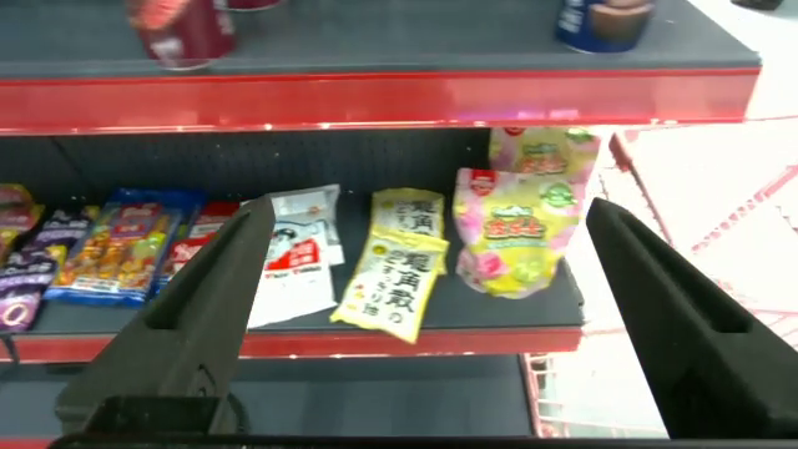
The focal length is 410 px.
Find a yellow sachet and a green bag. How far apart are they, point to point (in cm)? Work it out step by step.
Yellow sachet: pixel (399, 270), depth ≈ 65.6 cm
Green bag: pixel (518, 231), depth ≈ 57.5 cm
Gap across the image ≈ 17.6 cm
Depth gap = 65.6 − 57.5 = 8.1 cm
Straight-line distance = √(gap across the image² + depth gap²) = √(17.6² + 8.1²) = 19.4 cm
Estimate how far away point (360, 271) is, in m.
0.656
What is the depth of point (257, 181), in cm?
77.6
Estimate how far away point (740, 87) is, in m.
0.300
